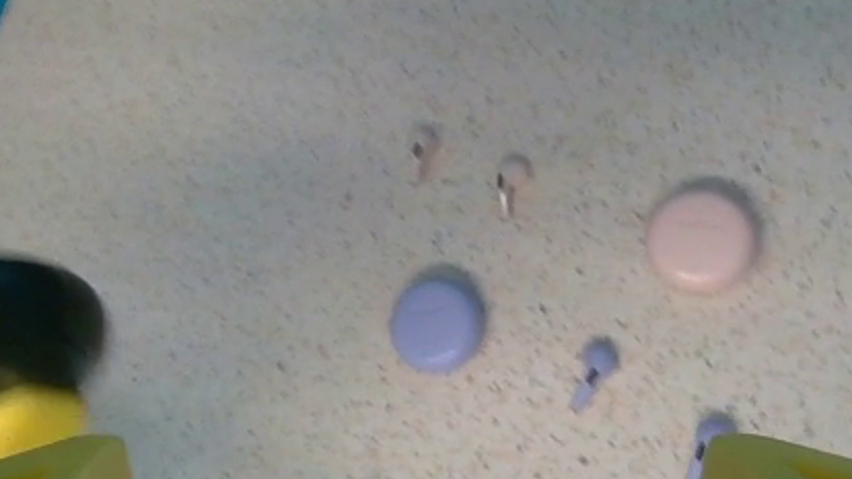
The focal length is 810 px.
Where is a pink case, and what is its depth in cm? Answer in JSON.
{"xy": [702, 235], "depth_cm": 36.7}
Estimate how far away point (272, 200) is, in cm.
50.3
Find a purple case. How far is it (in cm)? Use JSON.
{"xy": [437, 319], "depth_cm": 40.9}
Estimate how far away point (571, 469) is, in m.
0.376
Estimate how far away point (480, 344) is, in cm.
41.5
